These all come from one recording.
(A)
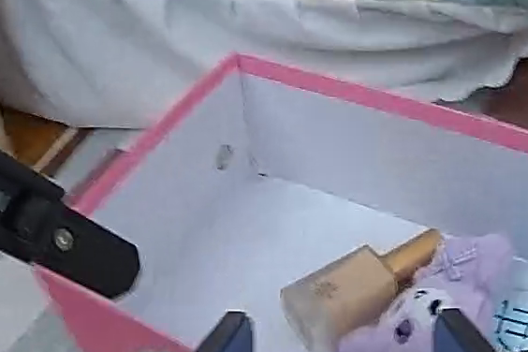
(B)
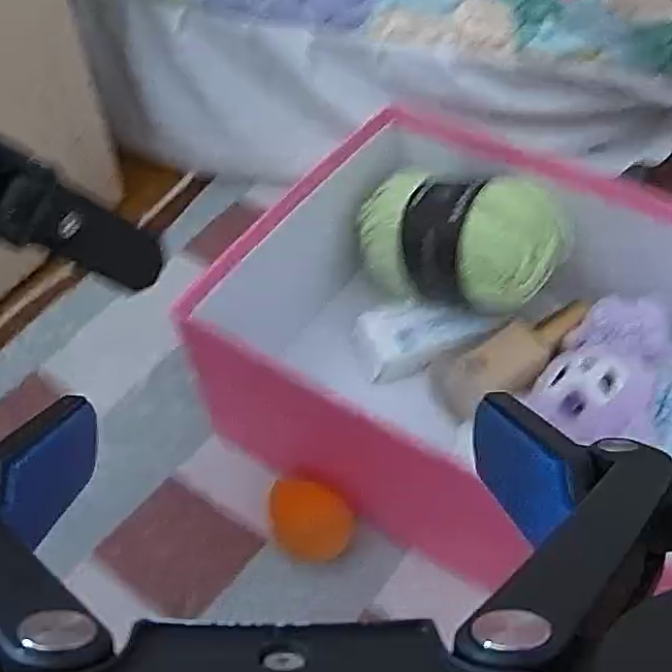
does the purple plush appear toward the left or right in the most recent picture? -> right
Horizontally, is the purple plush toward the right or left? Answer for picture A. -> right
